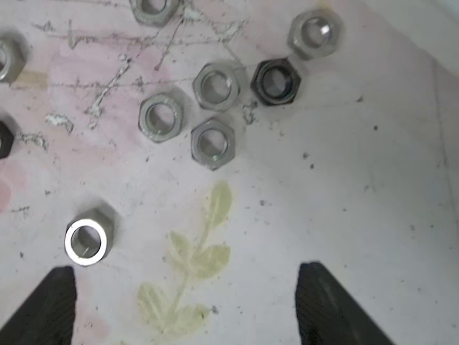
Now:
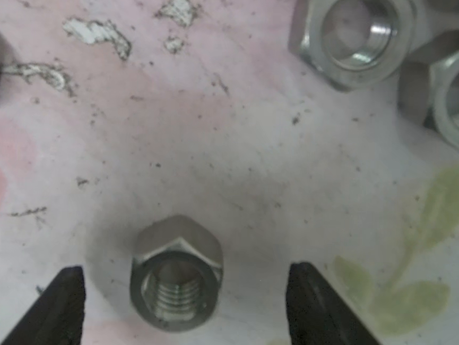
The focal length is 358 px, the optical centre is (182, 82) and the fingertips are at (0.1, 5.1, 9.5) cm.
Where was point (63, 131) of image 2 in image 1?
[40, 166]
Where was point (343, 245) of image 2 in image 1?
[174, 224]
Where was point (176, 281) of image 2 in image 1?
[85, 242]
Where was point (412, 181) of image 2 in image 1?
[203, 188]
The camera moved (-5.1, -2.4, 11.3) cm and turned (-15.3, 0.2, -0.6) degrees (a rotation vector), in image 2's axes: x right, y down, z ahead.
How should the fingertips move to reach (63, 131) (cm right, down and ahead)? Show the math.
Same point in image 1: (40, 166)
Lens distortion: small, but non-square pixels can throw off triangulation
Estimated depth ~ 9.6 cm
Right of the camera = (x - centre x) * depth / focal length = (63 - 182) * 9.6 / 358 = -3.2 cm
Down from the camera = (y - centre y) * depth / focal length = (131 - 82) * 9.6 / 358 = 1.3 cm
From the fingertips = (right, down, depth) - fingertips = (-3.2, 1.3, 9.6) - (0.1, 5.1, 9.5) = (-3.3, -3.8, 0.1) cm
Is that point where the fingertips would close? no
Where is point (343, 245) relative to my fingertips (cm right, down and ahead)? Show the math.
Same point in image 1: (174, 224)
Lens distortion: small
Corrected for the turn = (174, 224) rotated by (15.3, -0.2, 0.6) degrees = (172, 122)
Parallax in x = 172 - 343 = -171 px
Pixels from centre = 172 - 182 = -10 px
Depth = (focal length * move right - pixels from centre * move ahead) / parallax = (358 * (-5.1) - (-10) * 11.3) / (-171) = (-1825.8 - (-113)) / (-171) = -1712.8 / (-171) = 10.0 cm
Right of the camera ~ 4.5 cm
Down from the camera ~ 4.3 cm
From the fingertips = (right, down, depth) - fingertips = (4.5, 4.3, 10.0) - (0.1, 5.1, 9.5) = (4.4, -0.8, 0.5) cm
Is that point where the fingertips would close? maybe
